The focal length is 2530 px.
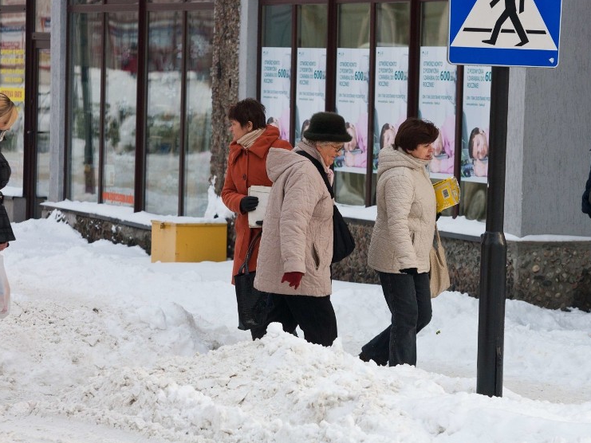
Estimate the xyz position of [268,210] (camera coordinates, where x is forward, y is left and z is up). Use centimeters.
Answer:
(1445, 15, 6)

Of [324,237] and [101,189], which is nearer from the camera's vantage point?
[324,237]

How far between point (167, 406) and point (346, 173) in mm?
12133

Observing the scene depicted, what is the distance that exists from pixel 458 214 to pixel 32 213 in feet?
46.7

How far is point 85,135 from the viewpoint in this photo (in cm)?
3261

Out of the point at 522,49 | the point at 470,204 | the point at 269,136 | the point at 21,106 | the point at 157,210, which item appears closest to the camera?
the point at 522,49

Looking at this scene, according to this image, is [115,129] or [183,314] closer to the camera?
[183,314]

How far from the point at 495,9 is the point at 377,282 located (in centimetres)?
1111

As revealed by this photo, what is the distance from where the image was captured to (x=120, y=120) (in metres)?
31.0

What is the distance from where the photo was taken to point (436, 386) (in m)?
12.5

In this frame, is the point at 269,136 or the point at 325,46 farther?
the point at 325,46

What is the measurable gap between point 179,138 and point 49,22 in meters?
5.81

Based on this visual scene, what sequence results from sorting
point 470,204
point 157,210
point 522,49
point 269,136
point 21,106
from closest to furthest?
point 522,49 → point 269,136 → point 470,204 → point 157,210 → point 21,106

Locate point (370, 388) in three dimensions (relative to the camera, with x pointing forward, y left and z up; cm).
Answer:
(1208, -36, -80)

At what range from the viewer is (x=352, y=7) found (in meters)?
24.3

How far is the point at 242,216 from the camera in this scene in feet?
51.6

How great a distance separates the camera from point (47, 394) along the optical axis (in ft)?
50.3

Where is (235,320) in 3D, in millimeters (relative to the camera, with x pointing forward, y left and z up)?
(20186, 477, -792)

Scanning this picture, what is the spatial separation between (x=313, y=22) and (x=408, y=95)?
7.79ft

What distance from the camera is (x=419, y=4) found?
22.8 m

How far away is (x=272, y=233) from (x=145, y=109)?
15852mm

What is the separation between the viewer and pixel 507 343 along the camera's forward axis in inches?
710

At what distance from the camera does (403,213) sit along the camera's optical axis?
14566mm
